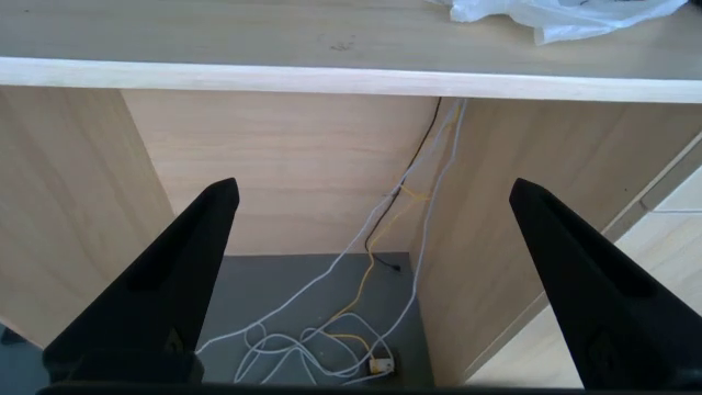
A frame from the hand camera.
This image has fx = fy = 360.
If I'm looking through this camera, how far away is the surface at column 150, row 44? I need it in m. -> 0.233 m from the camera.
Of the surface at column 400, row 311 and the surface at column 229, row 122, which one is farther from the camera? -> My answer is the surface at column 400, row 311.
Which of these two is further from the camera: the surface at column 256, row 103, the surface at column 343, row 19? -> Farther: the surface at column 256, row 103
